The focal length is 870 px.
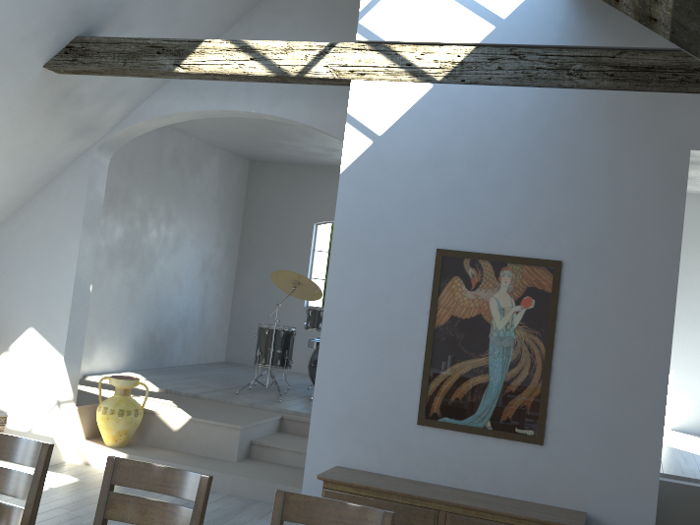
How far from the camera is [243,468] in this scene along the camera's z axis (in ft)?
24.6

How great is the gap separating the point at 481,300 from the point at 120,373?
239 inches

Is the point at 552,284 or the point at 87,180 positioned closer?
the point at 552,284

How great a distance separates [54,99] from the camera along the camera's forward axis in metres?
6.64

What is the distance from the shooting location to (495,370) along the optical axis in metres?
5.05

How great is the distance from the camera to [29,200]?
303 inches

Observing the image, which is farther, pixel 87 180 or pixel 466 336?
pixel 87 180

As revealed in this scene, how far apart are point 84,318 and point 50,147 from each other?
1.52 m

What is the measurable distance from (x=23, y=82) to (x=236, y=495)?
3.61 m

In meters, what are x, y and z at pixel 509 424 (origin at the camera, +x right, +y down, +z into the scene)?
(0.91, 0.92, 5.01)

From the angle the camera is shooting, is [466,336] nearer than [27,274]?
Yes

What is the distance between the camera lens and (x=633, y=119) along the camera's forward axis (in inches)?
193

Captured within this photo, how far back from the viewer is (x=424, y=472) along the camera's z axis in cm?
515

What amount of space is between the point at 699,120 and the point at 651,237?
0.70m

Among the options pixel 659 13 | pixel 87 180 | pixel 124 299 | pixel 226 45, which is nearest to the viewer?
pixel 659 13

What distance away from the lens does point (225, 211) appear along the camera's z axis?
12200 millimetres

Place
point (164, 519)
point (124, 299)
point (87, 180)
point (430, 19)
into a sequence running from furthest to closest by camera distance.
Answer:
1. point (124, 299)
2. point (87, 180)
3. point (430, 19)
4. point (164, 519)

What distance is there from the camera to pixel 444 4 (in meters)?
5.28

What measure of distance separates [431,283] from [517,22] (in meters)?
1.64

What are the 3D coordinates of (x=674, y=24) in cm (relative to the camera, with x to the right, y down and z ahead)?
(171, -126, 454)

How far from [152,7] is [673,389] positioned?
7782 mm

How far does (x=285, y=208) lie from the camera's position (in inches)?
493

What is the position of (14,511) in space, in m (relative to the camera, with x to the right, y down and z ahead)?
(-1.39, 1.03, 3.66)
